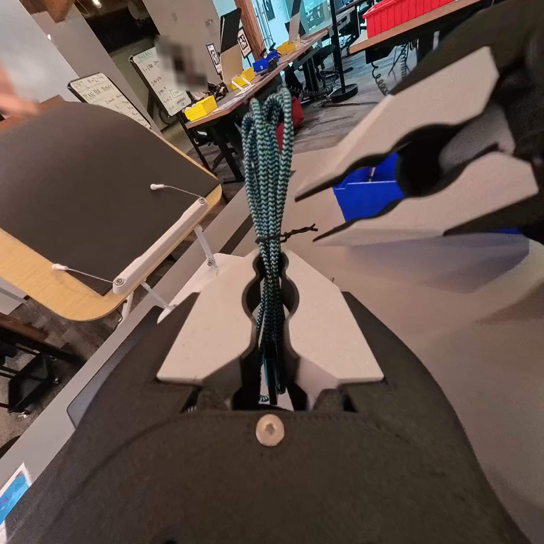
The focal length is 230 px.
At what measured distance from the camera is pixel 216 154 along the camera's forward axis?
3.98 m

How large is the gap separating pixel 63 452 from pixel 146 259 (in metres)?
0.37

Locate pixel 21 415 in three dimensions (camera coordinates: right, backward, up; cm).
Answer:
(-169.1, -154.2, -96.7)

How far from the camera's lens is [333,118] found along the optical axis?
2.92 m

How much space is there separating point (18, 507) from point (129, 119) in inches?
27.00

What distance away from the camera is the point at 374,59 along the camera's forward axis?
1450 mm

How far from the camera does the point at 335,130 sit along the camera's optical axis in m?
2.62

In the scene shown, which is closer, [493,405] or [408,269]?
[493,405]

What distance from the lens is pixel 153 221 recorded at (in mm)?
385

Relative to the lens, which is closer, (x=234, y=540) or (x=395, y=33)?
(x=234, y=540)

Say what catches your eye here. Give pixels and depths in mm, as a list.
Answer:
- paper [14, 496]: 374 mm

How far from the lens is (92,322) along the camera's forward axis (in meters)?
1.97

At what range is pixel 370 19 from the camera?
123.9 cm

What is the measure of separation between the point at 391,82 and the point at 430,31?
7.134ft

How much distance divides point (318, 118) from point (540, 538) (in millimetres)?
3753

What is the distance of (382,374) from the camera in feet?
0.21

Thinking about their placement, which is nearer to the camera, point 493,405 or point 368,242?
point 368,242

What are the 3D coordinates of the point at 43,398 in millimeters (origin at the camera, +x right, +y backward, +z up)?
(-1568, -1564, -867)
